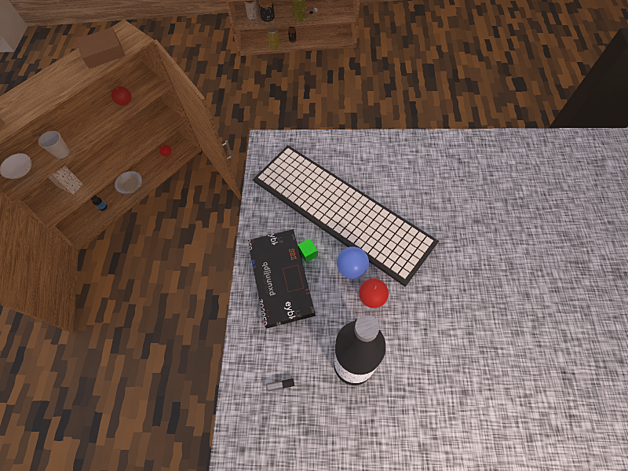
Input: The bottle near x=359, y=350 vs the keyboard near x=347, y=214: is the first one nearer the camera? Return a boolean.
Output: True
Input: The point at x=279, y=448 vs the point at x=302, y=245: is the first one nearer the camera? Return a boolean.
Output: True
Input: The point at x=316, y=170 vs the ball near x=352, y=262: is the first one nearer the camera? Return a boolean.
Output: False
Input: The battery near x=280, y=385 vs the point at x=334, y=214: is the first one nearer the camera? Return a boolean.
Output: True
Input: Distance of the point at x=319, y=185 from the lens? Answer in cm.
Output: Approx. 93.4 cm.
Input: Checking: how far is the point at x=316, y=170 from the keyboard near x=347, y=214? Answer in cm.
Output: Approx. 14.0 cm.
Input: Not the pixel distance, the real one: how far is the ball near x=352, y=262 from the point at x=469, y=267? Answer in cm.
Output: Approx. 26.0 cm.
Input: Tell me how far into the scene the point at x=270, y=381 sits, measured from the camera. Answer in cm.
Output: Approx. 75.5 cm.
